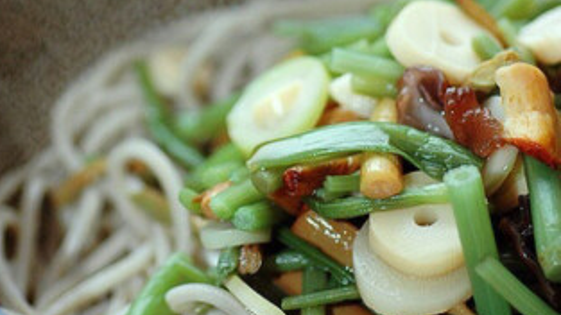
What's the depth to the sliced white vegetable @ (404,287)? No need to be exact.
The distance between the lens and the sliced white vegetable @ (404,287) is 316 mm.
